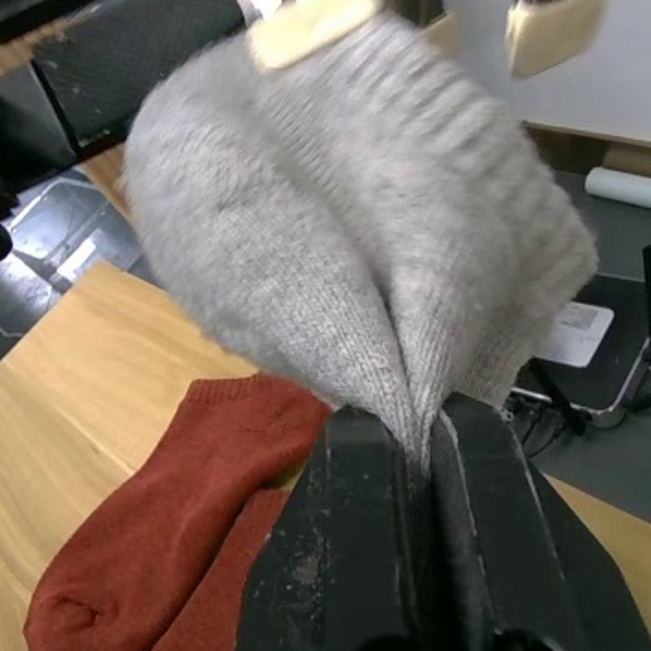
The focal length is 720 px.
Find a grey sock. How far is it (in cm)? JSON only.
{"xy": [359, 212], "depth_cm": 10.4}
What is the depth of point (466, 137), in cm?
10.7
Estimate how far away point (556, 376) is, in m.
0.933
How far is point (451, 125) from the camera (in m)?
0.107
